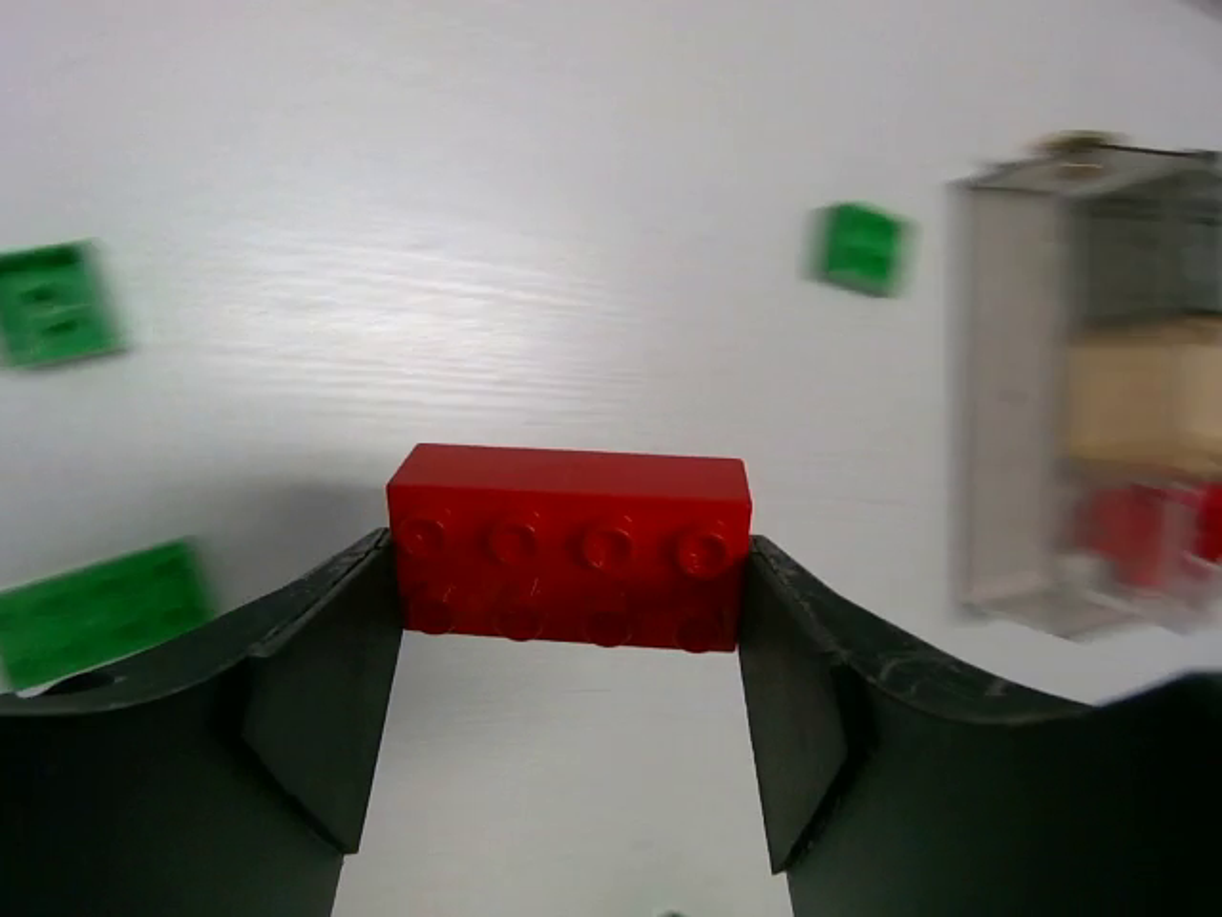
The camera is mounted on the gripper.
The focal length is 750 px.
If the small green brick at x=58, y=319 and the red lego at x=608, y=549 traded places, would the small green brick at x=58, y=319 then be on the left or right of the red lego at x=608, y=549 in the photo?
=> right
Starting a slow upward pan at the bottom of the picture, which would a viewer see before the other: the small green brick at x=58, y=319 or the red lego at x=608, y=549?
=> the red lego
If you nudge a selection box from the small green brick at x=58, y=319 to the red lego at x=608, y=549 on this image using arrow keys, do you press right or left?
=> right
